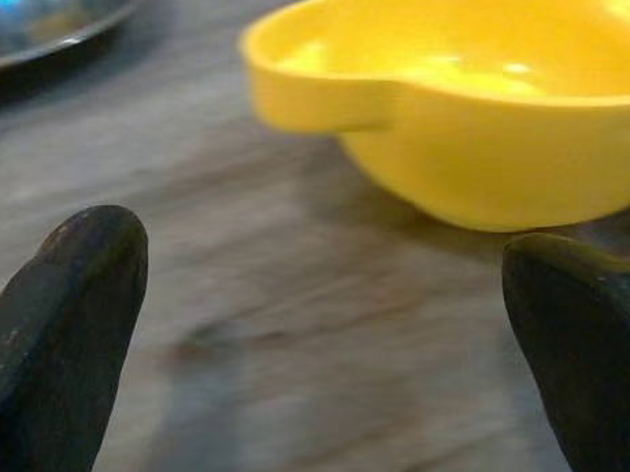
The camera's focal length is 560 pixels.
Looking at the point at <23, 316> and the point at <106, 64>, the one further back is the point at <106, 64>.
The segment joining the point at <23, 316> and the point at <304, 151> has a length of 13.6 cm.
Of the point at <304, 151> and the point at <423, 359>, the one farther from the camera is the point at <304, 151>.
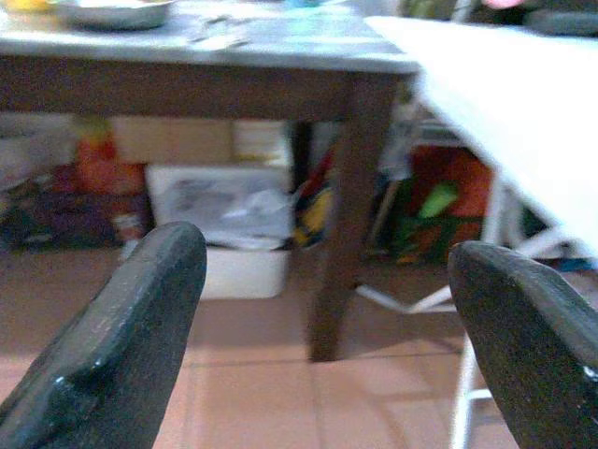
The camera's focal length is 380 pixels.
Looking at the point at <302, 234> and the point at <115, 315>, the one further back is the point at <302, 234>.
The segment joining the point at <302, 234> and the point at <66, 183> has a length of 68.5 cm.
Of the point at <247, 181> and the point at <532, 404>, the one farther from the camera is the point at <247, 181>.
